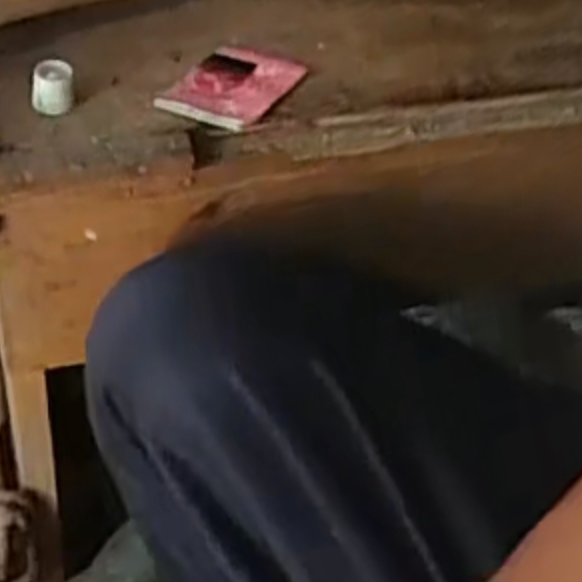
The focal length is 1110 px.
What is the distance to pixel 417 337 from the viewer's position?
1.590 ft

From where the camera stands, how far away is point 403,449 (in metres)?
0.475

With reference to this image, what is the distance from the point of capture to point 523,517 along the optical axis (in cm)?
48.2

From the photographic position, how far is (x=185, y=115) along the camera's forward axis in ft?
1.496

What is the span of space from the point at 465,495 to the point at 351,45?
0.691 feet

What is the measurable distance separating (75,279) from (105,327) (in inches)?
2.12

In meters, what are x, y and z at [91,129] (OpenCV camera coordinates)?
(-0.083, -0.067, 0.453)

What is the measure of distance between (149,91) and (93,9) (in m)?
0.047

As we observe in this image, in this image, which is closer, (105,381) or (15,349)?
(105,381)

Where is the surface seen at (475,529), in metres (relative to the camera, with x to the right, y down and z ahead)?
(0.077, 0.100, 0.479)

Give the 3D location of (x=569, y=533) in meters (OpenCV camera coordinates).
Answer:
(0.092, 0.080, 0.381)

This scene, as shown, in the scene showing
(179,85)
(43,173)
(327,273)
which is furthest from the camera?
(327,273)

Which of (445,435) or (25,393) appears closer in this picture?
(445,435)

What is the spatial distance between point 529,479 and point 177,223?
0.192 meters

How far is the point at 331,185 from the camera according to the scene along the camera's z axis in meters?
0.490

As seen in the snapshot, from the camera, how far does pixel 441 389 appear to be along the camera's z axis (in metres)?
0.481

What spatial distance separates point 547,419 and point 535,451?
0.049 feet

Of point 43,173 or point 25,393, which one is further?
point 25,393

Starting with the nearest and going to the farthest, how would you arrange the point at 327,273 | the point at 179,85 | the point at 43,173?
1. the point at 43,173
2. the point at 179,85
3. the point at 327,273

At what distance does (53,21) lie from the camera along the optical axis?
48.1 centimetres

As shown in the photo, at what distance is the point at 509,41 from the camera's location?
538 millimetres

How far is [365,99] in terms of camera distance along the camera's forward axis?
1.607 ft

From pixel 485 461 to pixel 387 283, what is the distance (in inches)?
4.23
